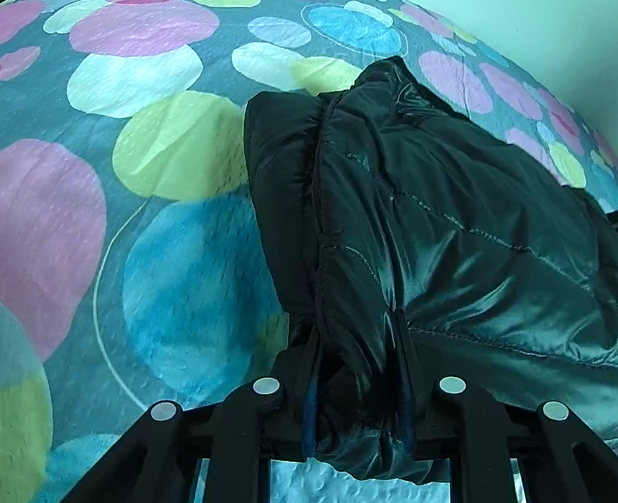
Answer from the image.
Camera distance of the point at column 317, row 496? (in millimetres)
Its depth is about 118 mm.
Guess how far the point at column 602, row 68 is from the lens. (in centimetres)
I'd say 52 cm.
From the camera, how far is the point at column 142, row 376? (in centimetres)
Approximately 13 cm.
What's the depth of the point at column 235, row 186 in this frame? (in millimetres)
The camera is 196 mm from the point at column 235, row 186.
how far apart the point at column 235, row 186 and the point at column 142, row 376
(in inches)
That's roughly 5 in.
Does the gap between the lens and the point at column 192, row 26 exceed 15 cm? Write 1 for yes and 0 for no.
1
